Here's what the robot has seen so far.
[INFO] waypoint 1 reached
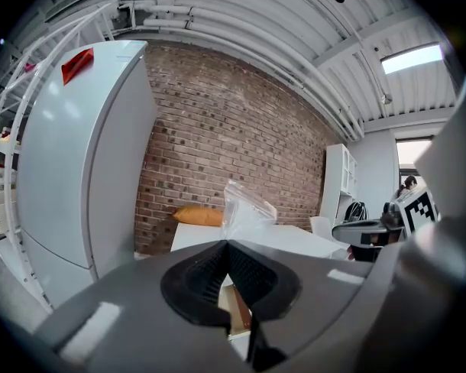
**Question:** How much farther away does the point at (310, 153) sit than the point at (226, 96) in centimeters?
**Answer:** about 49.5 centimetres

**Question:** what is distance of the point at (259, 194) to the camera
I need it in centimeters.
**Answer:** about 110.6 centimetres

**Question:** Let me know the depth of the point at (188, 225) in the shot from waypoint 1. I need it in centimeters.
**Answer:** about 72.1 centimetres

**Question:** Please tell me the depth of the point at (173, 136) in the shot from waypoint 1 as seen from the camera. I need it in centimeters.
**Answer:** about 78.3 centimetres

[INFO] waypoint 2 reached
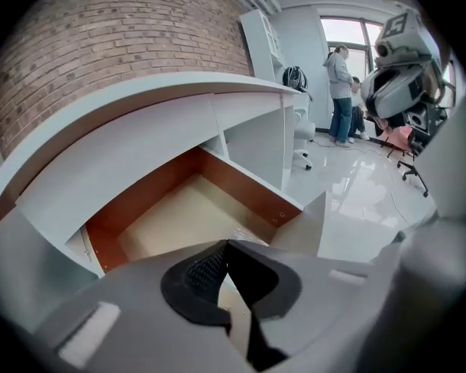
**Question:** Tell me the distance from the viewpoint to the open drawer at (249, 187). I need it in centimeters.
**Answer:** about 23.9 centimetres

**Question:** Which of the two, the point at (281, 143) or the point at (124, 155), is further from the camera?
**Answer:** the point at (281, 143)

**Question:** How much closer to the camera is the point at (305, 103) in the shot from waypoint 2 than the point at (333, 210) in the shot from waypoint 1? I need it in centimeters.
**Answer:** 21.7 centimetres

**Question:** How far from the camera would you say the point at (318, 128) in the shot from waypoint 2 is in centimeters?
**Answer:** about 179.5 centimetres

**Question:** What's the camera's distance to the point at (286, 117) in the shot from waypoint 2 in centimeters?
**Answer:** about 74.4 centimetres

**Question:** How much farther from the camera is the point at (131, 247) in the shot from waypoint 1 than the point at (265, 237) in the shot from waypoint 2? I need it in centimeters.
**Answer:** 34.7 centimetres

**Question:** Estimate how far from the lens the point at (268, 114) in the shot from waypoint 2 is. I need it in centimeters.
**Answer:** about 58.7 centimetres

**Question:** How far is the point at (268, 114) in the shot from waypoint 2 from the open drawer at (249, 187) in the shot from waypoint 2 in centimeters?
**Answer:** about 56.6 centimetres

